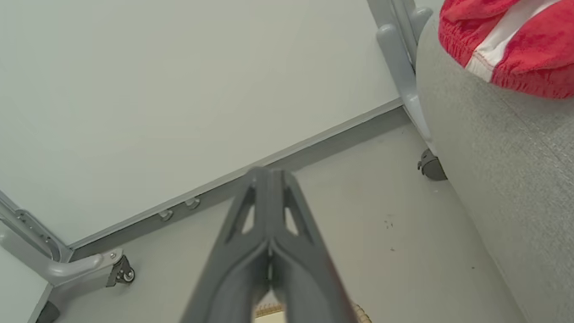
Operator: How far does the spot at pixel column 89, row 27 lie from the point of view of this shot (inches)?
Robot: 32.9
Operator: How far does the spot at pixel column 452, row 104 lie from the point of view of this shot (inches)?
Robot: 17.9
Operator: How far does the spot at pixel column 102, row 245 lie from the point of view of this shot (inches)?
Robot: 48.6
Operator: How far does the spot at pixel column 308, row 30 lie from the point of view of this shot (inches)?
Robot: 34.0
